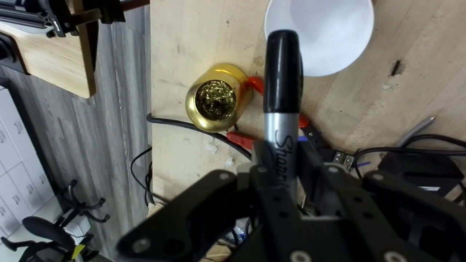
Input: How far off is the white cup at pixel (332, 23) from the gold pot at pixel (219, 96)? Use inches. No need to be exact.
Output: 5 in
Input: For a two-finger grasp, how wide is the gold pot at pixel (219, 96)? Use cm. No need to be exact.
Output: 8 cm
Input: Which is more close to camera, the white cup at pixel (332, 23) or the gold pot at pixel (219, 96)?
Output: the white cup
